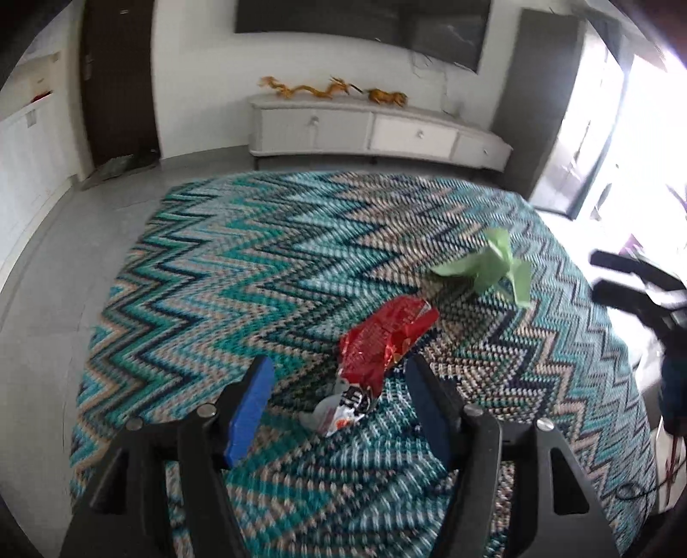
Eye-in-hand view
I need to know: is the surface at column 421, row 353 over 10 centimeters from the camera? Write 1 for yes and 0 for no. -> 1
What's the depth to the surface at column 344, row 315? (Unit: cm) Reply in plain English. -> 18.8 centimeters.
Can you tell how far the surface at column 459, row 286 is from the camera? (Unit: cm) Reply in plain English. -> Depth: 22.3 centimeters.
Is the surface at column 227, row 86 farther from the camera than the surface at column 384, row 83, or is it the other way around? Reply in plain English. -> Looks like the surface at column 384, row 83.
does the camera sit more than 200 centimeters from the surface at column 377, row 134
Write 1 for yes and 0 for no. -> 0
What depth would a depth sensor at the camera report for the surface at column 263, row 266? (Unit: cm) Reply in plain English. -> That's 21.0 centimeters.
